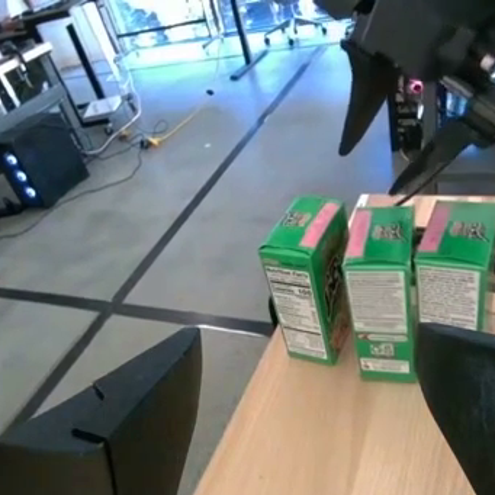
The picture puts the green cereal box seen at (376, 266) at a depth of 30.3 cm.
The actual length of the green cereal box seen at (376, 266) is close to 13.4 cm.
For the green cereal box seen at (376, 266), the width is 4.2 cm.
